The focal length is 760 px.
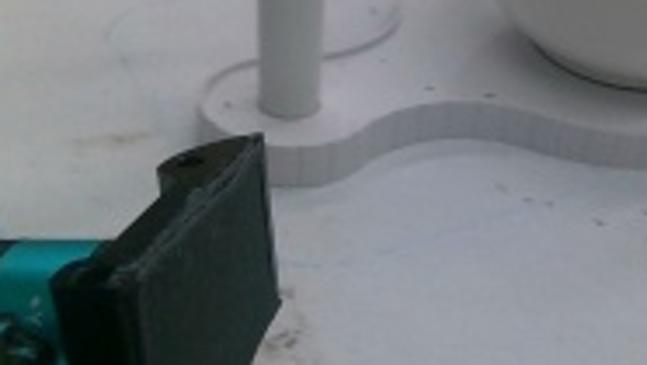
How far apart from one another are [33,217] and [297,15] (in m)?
0.094

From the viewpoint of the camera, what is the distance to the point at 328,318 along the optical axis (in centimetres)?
20.4

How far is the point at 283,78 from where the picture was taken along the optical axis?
24.8 centimetres

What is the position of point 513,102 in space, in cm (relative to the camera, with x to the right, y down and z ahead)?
(6.9, -2.9, 26.9)

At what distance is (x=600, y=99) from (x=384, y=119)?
0.281 feet

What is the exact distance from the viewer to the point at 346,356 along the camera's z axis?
0.194 metres

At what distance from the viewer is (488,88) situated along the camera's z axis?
0.904 feet

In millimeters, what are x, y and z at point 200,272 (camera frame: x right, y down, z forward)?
(-12, 10, 84)

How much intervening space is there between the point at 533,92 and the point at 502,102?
0.016 m

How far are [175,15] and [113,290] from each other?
0.279 metres

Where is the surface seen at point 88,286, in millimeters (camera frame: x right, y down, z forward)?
(-20, 9, 71)

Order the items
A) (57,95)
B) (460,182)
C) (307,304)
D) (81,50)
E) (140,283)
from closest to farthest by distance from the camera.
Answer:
(140,283) < (307,304) < (460,182) < (57,95) < (81,50)

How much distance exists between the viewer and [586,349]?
0.196 meters

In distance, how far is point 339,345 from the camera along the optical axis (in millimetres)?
197

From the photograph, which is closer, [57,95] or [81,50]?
[57,95]

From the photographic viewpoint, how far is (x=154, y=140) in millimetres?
263

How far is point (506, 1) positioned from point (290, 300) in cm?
14.3

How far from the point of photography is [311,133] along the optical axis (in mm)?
249

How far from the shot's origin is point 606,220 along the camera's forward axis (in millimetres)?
239

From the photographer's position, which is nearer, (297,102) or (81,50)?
(297,102)

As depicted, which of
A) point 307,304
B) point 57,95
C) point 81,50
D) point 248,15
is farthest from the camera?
point 248,15

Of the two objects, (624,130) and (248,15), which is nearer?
(624,130)

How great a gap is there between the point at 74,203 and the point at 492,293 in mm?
124
